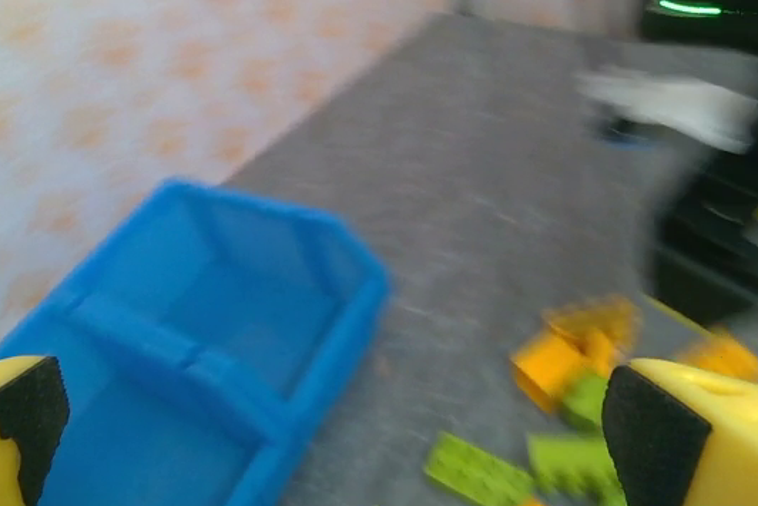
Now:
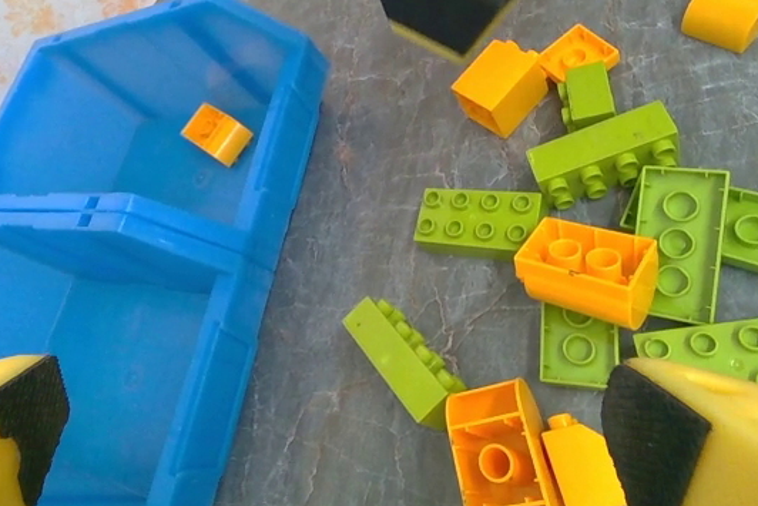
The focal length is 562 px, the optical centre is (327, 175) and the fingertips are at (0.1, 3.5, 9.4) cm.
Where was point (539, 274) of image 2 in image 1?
out of view
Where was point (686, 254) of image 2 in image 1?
out of view
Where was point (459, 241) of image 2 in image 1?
[460, 488]
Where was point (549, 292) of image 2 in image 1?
out of view
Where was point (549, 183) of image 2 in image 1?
[541, 472]
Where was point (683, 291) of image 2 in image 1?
out of view
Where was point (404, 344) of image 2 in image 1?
out of view
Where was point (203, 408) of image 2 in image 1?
out of view
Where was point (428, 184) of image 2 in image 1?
[443, 426]
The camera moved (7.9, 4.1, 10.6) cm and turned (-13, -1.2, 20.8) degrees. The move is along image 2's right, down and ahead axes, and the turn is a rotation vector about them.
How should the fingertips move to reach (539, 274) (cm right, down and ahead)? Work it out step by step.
In image 1: out of view, so can't triangulate
Estimated depth ≈ 23.4 cm
Right of the camera = (x - centre x) · depth / focal length = (539 - 327) · 23.4 / 562 = 8.8 cm
Down from the camera = (y - centre y) · depth / focal length = (274 - 175) · 23.4 / 562 = 4.1 cm
Offset = (right, down, depth) - fingertips = (8.8, 4.1, 23.4) - (0.1, 3.5, 9.4) = (8.7, 0.6, 14.0) cm
Is that point where the fingertips would close? no
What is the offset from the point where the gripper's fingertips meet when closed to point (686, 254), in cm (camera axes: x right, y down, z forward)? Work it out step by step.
In image 1: out of view, so can't triangulate
Estimated depth ≈ 23.2 cm
Right of the camera ≈ 15.0 cm
Down from the camera ≈ 3.3 cm
Offset = (right, down, depth) - fingertips = (15.0, 3.3, 23.2) - (0.1, 3.5, 9.4) = (14.9, -0.2, 13.8) cm
Is that point where the fingertips would close? no
